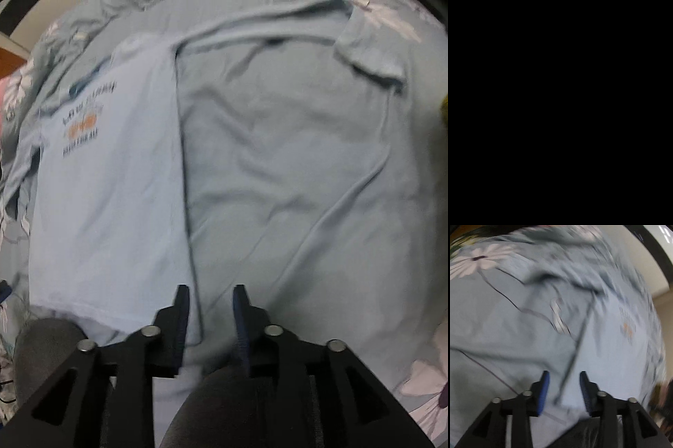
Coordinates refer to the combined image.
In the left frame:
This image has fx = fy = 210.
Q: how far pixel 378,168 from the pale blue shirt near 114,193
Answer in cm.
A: around 25 centimetres
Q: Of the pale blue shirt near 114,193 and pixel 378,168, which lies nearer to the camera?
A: pixel 378,168
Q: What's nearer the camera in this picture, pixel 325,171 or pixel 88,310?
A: pixel 325,171
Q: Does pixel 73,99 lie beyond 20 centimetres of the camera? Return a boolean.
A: true
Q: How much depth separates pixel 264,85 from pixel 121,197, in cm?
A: around 4 centimetres
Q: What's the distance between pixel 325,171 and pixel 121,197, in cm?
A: around 19 centimetres
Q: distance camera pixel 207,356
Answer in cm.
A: around 15 centimetres
